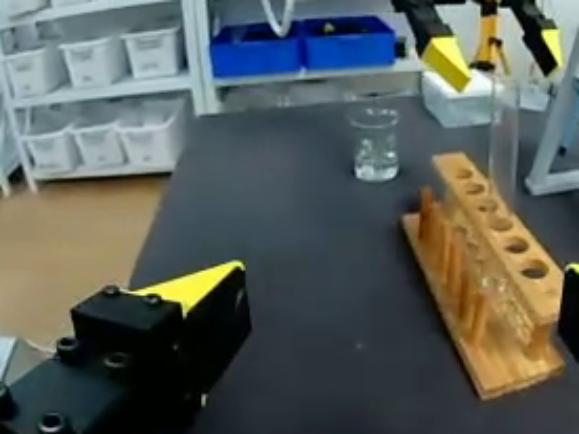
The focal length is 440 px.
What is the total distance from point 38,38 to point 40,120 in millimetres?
491

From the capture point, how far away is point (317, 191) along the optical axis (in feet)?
1.887

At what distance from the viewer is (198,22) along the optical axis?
1.837 m

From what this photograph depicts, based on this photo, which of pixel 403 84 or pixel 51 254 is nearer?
pixel 51 254

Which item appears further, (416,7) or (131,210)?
(131,210)

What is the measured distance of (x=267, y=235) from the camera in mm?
507

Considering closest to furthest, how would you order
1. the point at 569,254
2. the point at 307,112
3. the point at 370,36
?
the point at 569,254 → the point at 307,112 → the point at 370,36

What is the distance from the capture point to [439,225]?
1.240 ft

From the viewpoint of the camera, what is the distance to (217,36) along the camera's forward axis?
2.122 metres

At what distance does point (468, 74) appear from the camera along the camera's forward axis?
27.3 centimetres

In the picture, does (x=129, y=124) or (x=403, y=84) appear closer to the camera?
(x=129, y=124)

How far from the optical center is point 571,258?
383 millimetres

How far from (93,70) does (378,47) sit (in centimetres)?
140.0

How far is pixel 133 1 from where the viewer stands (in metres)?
1.782

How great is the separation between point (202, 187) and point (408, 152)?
1.005 feet

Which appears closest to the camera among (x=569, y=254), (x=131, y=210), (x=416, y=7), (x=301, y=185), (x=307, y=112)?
(x=416, y=7)

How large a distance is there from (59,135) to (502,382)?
230.7 cm

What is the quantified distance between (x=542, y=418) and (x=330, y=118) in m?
0.636

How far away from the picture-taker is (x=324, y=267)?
449 mm

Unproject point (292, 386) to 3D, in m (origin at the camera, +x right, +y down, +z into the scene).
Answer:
(-0.004, 0.133, 0.331)

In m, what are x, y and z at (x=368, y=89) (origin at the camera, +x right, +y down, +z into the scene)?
(0.424, -0.701, 2.327)

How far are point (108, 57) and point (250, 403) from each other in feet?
6.613

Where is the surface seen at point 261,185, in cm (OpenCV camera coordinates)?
(-3.9, -4.2, 60.7)
